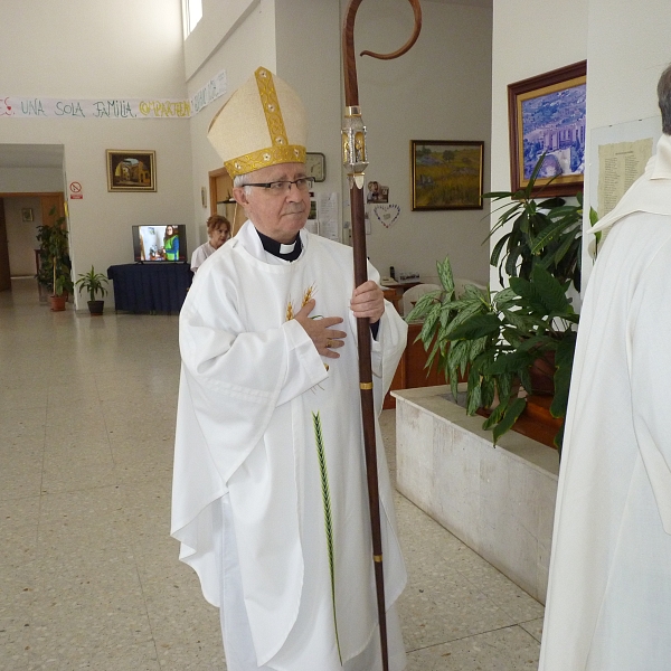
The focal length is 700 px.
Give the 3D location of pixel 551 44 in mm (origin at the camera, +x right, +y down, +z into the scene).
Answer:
(970, -1306, 3143)

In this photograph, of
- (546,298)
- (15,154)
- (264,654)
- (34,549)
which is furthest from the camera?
(15,154)

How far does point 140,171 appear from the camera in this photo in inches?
409

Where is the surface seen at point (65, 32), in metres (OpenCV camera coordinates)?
(-3.71, -4.16, 9.63)

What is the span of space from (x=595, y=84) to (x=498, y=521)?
1540mm

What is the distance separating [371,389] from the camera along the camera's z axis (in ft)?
5.55

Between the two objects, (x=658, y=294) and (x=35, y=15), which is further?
(x=35, y=15)

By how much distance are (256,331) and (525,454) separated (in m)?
1.21

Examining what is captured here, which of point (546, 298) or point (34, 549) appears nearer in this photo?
point (546, 298)

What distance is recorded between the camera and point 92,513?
3.17 meters

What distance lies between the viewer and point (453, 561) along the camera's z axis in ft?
8.79

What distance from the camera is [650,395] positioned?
1093mm

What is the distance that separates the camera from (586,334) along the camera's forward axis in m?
1.28

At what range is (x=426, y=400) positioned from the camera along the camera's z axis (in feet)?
10.5

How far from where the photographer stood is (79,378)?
5.88m

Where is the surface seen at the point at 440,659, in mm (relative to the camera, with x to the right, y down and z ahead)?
(315, 974, 2109)

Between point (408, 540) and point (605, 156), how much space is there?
5.38 ft

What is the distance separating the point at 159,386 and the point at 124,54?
21.1ft

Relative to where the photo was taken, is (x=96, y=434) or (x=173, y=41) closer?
(x=96, y=434)

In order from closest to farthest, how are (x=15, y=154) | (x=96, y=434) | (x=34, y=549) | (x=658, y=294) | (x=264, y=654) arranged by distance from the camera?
(x=658, y=294)
(x=264, y=654)
(x=34, y=549)
(x=96, y=434)
(x=15, y=154)

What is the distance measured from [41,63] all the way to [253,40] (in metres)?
4.19

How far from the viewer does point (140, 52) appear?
10.0 m

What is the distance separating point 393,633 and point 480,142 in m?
5.69
